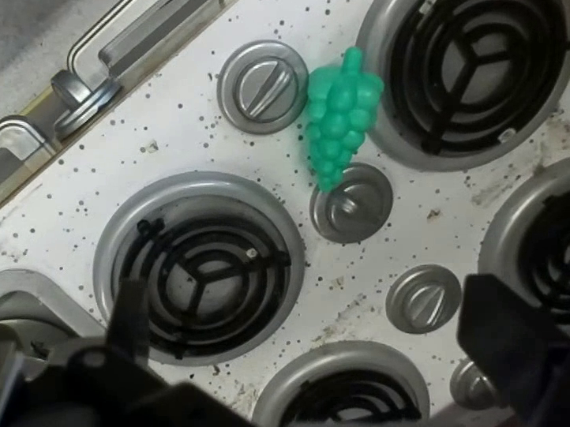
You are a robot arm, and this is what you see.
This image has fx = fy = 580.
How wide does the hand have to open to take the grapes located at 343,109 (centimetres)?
My estimate is 4.0 cm.

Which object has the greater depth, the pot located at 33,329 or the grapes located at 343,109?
I'd go with the pot.

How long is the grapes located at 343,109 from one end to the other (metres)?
around 0.084 m

